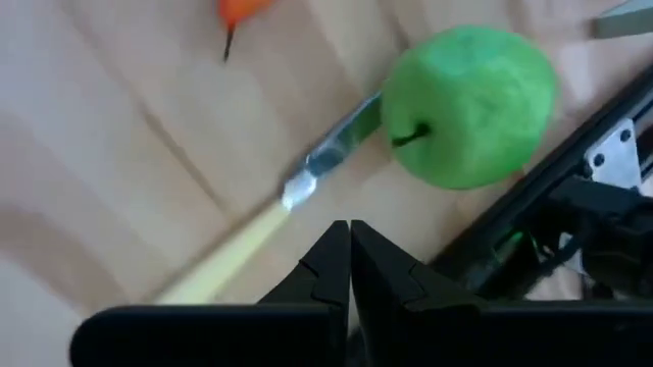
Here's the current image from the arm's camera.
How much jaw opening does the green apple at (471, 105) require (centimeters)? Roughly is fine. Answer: 7 cm
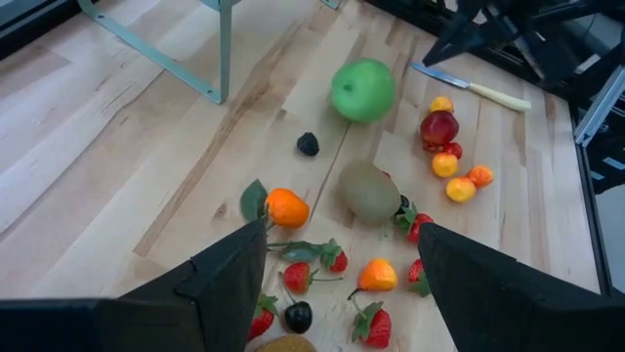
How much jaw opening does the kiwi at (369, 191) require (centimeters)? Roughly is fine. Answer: 7 cm
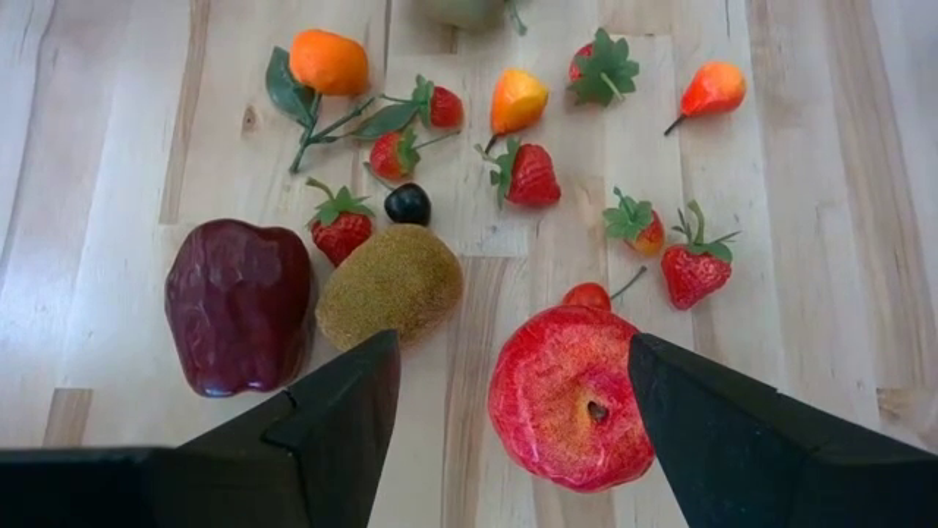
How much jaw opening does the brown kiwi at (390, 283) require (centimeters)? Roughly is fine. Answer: 7 cm
